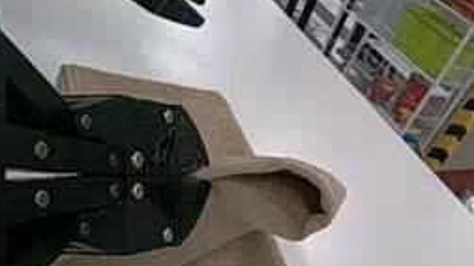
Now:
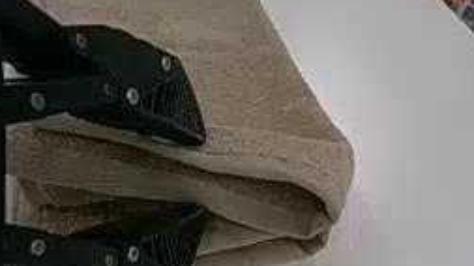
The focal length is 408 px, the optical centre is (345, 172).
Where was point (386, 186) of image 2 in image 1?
out of view
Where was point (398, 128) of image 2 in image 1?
out of view
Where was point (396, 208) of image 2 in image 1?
out of view
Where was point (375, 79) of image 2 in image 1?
[356, 228]
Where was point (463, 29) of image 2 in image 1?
[422, 168]
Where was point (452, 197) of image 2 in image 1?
out of view
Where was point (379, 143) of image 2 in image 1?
out of view
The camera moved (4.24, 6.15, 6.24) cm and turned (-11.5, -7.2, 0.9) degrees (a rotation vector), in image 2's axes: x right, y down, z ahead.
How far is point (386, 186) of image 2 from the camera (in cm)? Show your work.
Same point in image 1: out of view, so can't triangulate
Depth by eye ≈ 31.5 cm
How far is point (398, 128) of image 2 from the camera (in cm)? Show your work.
Same point in image 1: out of view, so can't triangulate
Depth by eye ≈ 36.7 cm
